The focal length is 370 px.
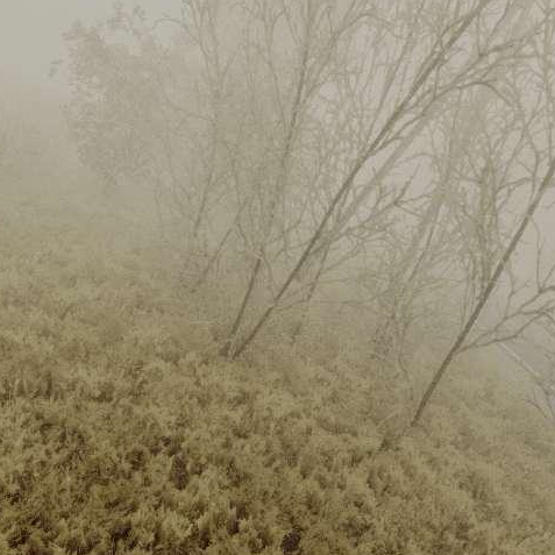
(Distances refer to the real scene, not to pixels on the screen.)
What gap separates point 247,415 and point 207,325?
2.78 meters

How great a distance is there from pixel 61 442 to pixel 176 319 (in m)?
3.34

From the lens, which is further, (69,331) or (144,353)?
(144,353)

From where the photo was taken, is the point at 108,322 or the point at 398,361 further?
the point at 108,322

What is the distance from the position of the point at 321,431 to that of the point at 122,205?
1147 cm

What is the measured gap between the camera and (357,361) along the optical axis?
30.4 ft

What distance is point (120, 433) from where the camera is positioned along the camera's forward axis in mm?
4921

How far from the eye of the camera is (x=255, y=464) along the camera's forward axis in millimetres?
5021

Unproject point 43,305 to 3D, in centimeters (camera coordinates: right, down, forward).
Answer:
(-435, 51, 701)

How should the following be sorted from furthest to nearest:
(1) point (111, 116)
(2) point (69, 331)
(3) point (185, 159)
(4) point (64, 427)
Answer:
(3) point (185, 159)
(1) point (111, 116)
(2) point (69, 331)
(4) point (64, 427)

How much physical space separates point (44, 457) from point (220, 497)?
6.83 feet

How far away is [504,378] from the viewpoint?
11.0 meters

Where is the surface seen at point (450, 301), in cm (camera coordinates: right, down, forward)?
(831, 115, 1778)

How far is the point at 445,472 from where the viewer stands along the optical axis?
21.6ft

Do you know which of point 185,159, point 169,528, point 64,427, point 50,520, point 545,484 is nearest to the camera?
point 50,520

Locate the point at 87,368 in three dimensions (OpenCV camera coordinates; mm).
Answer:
(-3012, 1432, 5994)

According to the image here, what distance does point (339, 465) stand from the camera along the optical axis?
600 centimetres

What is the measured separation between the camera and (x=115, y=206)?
42.3 ft

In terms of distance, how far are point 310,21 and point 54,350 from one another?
6.65 meters

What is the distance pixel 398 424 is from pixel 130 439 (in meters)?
4.73

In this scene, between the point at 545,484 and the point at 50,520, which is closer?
the point at 50,520

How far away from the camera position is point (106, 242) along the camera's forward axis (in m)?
10.5
